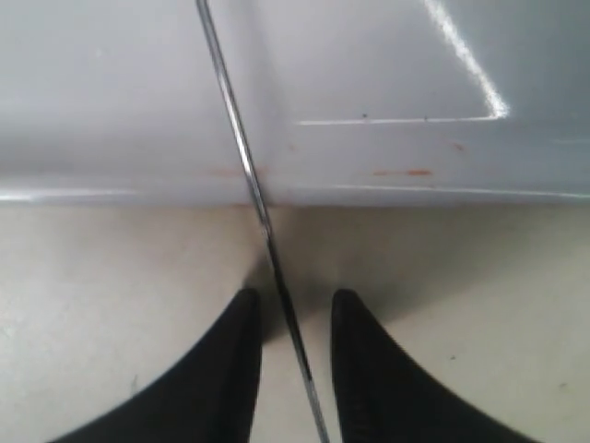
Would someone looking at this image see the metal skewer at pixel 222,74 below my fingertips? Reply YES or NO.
NO

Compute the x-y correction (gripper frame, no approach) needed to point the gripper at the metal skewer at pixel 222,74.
0.7 inches to the left and 2.5 inches up

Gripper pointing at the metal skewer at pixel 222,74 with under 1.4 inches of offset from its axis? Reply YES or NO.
NO

